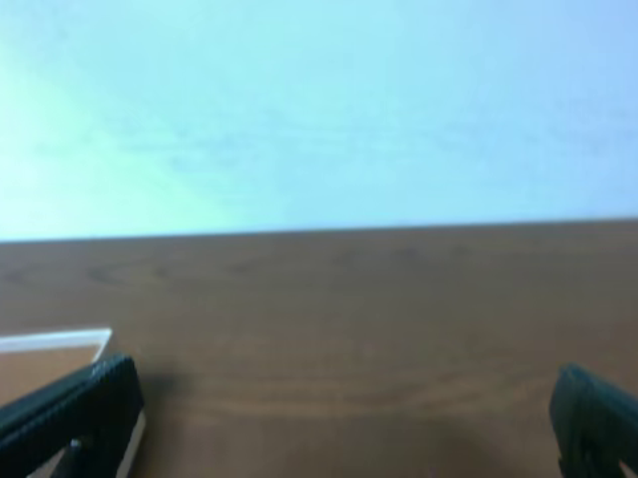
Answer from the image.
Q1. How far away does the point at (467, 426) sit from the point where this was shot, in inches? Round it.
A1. 13 inches.

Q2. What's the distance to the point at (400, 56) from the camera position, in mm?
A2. 537 millimeters.

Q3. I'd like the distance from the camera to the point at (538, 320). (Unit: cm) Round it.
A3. 45 centimeters.

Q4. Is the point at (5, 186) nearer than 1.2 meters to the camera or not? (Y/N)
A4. Y.

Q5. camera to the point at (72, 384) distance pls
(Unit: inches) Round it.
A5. 3 inches.

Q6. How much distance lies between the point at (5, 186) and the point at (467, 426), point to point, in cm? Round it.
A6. 68 centimeters.

